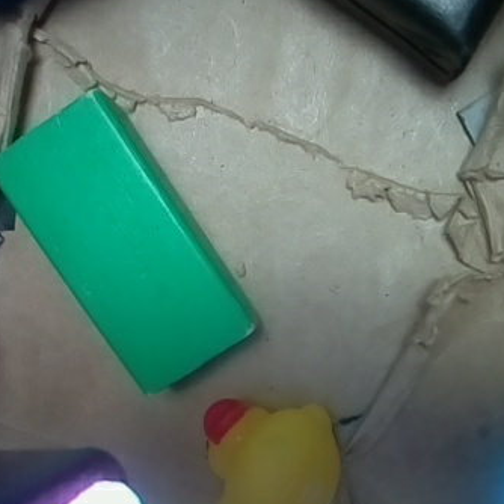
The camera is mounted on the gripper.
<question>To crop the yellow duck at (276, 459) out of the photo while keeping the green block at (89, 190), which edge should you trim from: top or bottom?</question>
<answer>bottom</answer>
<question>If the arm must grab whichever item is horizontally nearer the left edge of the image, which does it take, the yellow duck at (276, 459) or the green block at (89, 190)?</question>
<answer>the green block</answer>
